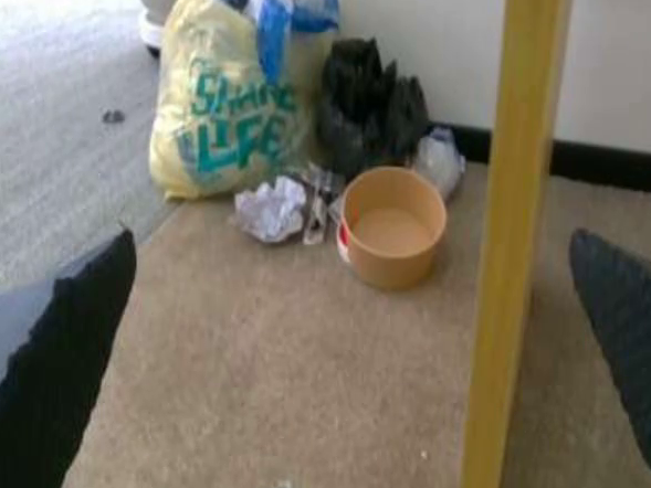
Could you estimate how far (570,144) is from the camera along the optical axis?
0.876 metres

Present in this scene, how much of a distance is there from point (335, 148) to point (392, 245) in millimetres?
157

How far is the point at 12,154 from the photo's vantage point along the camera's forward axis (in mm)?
1114

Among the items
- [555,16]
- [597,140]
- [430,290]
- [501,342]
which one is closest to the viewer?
[555,16]

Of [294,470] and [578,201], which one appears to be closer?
[294,470]

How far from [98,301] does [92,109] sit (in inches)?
50.99

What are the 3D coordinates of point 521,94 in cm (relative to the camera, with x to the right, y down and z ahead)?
(9.4, -5.4, 25.9)

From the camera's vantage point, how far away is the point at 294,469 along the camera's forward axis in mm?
527

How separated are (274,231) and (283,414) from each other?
26.4cm

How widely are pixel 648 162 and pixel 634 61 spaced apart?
123 mm

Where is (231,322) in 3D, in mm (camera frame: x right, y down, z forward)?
(-123, 77, 689)

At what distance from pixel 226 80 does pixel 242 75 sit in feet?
0.088

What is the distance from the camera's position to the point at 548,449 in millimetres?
529

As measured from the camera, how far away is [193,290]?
0.739 metres

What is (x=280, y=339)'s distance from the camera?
0.661 meters

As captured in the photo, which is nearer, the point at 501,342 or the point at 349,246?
the point at 501,342

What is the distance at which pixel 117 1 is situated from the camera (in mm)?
2076

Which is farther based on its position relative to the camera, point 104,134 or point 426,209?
point 104,134

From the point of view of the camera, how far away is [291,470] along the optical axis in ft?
1.725

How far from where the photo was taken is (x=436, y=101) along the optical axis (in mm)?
944

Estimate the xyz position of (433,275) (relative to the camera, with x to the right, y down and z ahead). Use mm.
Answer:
(147, 33, 735)

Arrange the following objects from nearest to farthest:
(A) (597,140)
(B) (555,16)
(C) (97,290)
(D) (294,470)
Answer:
(C) (97,290), (B) (555,16), (D) (294,470), (A) (597,140)

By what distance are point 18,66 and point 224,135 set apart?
1.047m
